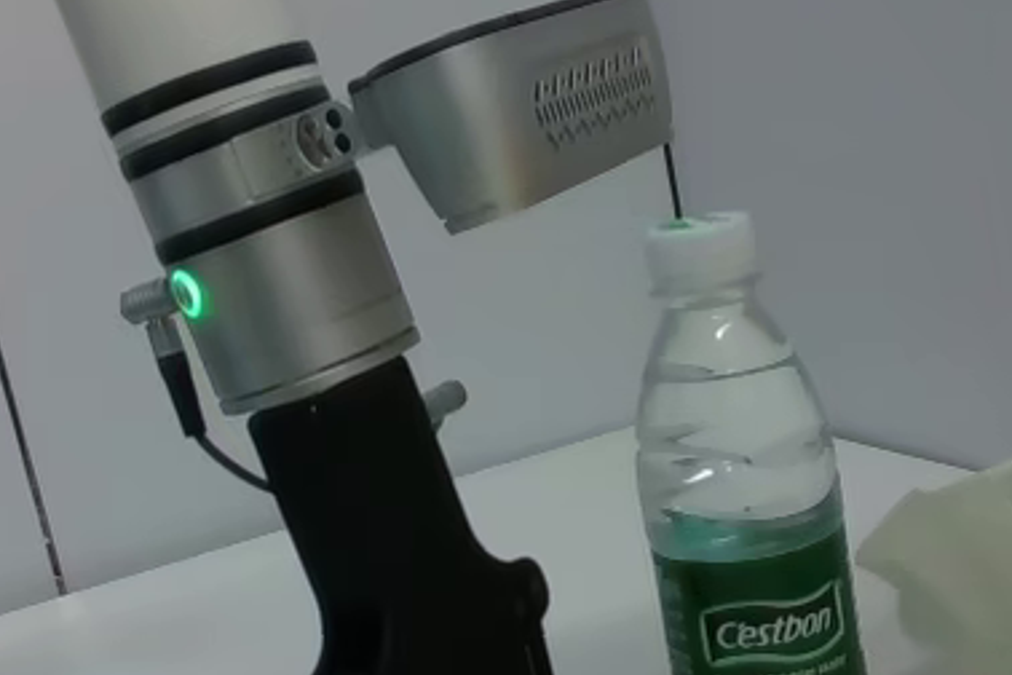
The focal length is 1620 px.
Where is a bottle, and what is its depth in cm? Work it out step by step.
Position in the image: (737, 454)
Opposite edges: (645, 526), (838, 496)
Size in the image = sqrt((838 - 645)^2 + (526 - 496)^2) = 195 px
Physical size ≈ 5.8 cm
Distance from the camera = focal length * physical size / size in the image = 1620 * 5.8 / 195 = 48.2 cm
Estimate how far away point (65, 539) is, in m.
0.877
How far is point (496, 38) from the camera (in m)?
0.382
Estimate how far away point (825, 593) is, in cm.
47.8
